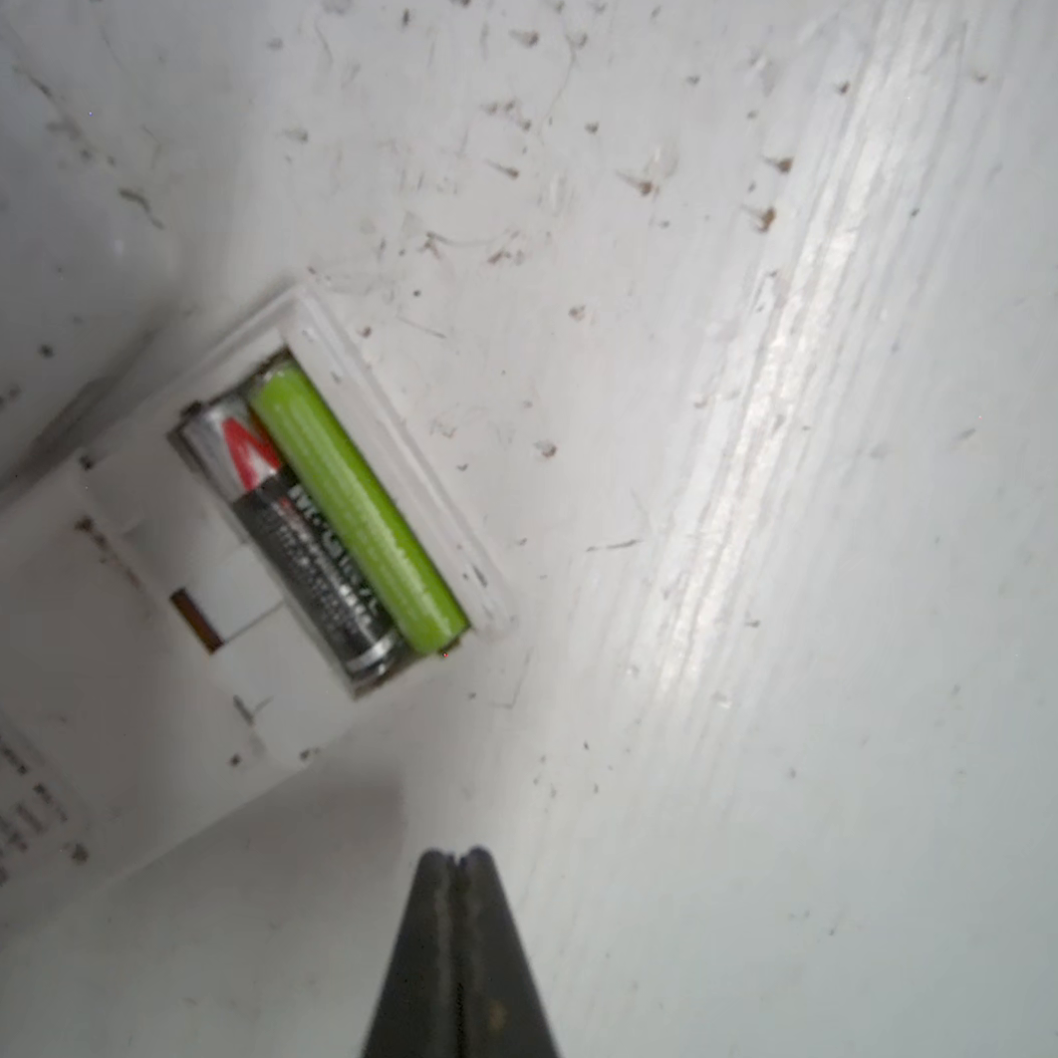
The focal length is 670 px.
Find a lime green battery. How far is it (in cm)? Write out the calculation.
Location: (293, 413)
Edge pixels: (264, 370), (449, 644)
Size in pixels = sqrt((449 - 264)^2 + (644 - 370)^2) = 331 px
Actual size ≈ 4.3 cm
Distance = focal length * actual size / size in pixels = 670 * 4.3 / 331 = 8.7 cm
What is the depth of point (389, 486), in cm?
9.5
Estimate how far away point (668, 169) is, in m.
0.09
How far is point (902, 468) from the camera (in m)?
0.10
